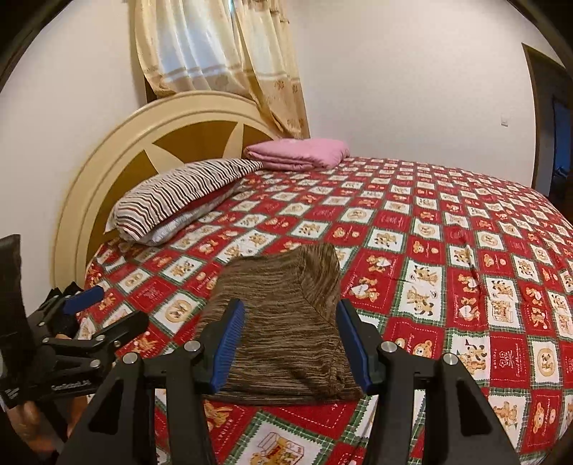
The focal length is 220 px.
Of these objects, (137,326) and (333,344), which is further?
(333,344)

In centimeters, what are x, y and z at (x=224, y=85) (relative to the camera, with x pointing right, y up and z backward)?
(-38.1, 94.8, -100.4)

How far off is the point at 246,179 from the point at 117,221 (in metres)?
0.695

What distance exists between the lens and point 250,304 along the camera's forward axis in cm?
29.8

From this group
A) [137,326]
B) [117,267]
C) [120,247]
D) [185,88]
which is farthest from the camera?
[185,88]

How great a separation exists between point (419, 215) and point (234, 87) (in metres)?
1.231

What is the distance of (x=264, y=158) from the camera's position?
1.160 metres

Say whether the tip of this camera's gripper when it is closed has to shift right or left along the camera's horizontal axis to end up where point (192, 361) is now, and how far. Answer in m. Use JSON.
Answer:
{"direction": "left", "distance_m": 0.036}

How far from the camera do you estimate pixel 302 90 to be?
5.678 ft

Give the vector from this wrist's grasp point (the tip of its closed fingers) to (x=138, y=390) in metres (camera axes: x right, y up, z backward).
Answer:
(-0.052, -0.013, 0.080)

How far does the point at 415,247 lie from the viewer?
423 mm

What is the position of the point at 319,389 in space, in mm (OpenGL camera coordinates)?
(33, -153, -196)

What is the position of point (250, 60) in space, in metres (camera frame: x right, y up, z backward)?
(-0.252, 1.221, -1.046)

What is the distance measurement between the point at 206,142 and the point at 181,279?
91.6cm

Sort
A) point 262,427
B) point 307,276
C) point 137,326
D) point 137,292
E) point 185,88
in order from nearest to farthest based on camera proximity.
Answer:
point 137,326 < point 262,427 < point 307,276 < point 137,292 < point 185,88

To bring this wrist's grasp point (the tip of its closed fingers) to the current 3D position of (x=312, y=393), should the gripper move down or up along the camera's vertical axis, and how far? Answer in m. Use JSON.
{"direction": "down", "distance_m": 0.123}

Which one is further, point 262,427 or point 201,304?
point 201,304

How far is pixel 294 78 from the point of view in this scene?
1.503 m

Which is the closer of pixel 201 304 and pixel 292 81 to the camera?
pixel 201 304

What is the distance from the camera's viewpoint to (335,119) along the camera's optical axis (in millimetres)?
1826

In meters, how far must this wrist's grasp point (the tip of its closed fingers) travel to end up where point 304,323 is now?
0.148

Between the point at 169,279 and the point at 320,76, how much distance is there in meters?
2.161

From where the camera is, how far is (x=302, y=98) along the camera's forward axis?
1646 mm

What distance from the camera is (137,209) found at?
0.483 meters

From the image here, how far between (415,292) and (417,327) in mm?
73

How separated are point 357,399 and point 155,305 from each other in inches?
14.63

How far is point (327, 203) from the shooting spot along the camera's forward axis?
670 millimetres
